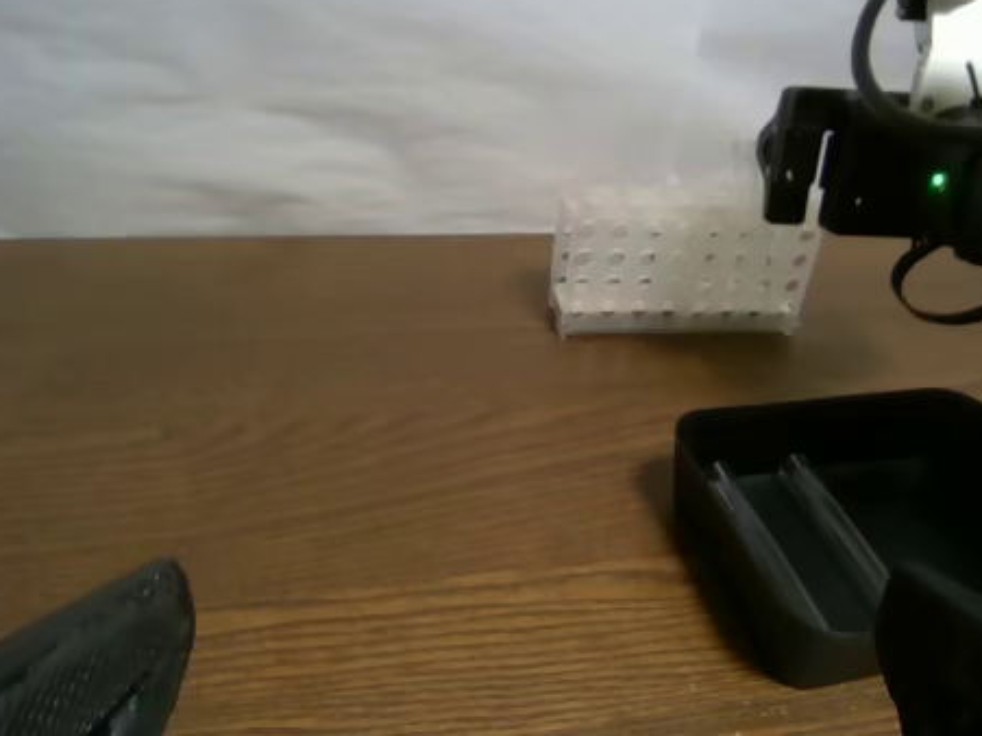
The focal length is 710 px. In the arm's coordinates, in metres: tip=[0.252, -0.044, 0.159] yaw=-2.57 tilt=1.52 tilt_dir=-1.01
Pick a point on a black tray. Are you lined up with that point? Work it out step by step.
Black tray: at (963, 504)
Where the gripper would land if it went straight down: below the picture
Error right in the picture: about 0.231 m
Error up in the picture: about 0.230 m
Picture right, in the arm's axes = (cos(yaw), sin(yaw)) = (cos(-2.57), sin(-2.57)) = (-0.841, -0.541)
Picture up, in the arm's axes = (-sin(yaw), cos(yaw)) = (0.541, -0.841)
Move = error right * picture right + error up * picture up = 0.231 * (-0.841, -0.541) + 0.230 * (0.541, -0.841) = (-0.070, -0.318) m
Goal = tip + move = (0.252, -0.044) + (-0.070, -0.318) = (0.182, -0.362) m
Length of the move = sqrt((-0.070)^2 + (-0.318)^2) = 0.326 m
Lined up (within 0.02 m)? 0.326 >= 0.02, so no
